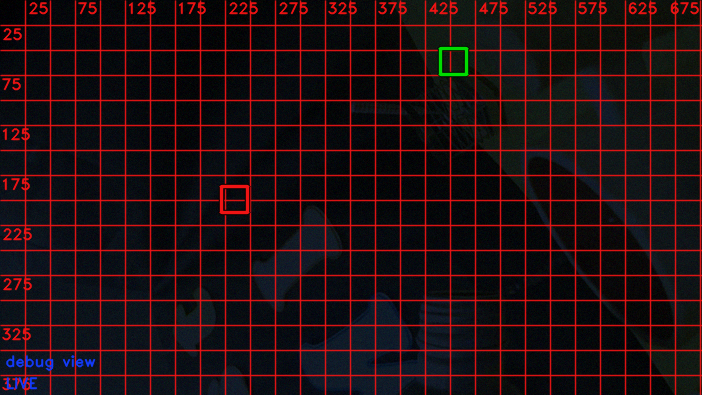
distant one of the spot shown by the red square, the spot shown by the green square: the spot shown by the red square
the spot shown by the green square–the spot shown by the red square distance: 82.7cm
